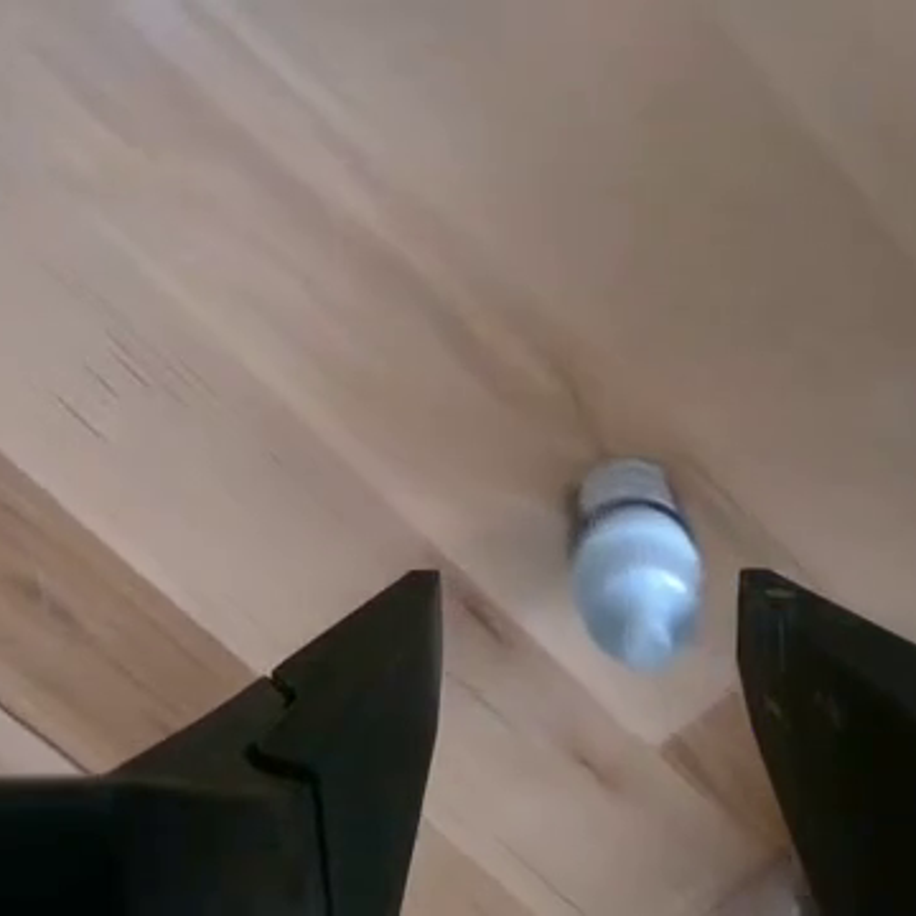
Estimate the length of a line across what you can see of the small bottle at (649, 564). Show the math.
True size ≈ 1.7 cm
Edge pixels: (573, 564), (700, 564)
Apparent size = 700 − 573 = 127 px
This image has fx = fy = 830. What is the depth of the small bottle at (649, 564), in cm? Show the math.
Distance = focal length × true size ÷ apparent size = 830 × 1.7 ÷ 127 = 11.1 cm
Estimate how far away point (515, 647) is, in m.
0.153
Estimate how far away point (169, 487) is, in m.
0.148
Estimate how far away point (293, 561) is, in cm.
15.1
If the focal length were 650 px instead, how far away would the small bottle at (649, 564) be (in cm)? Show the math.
Distance = focal length × true size ÷ apparent size = 650 × 1.7 ÷ 127 = 8.7 cm
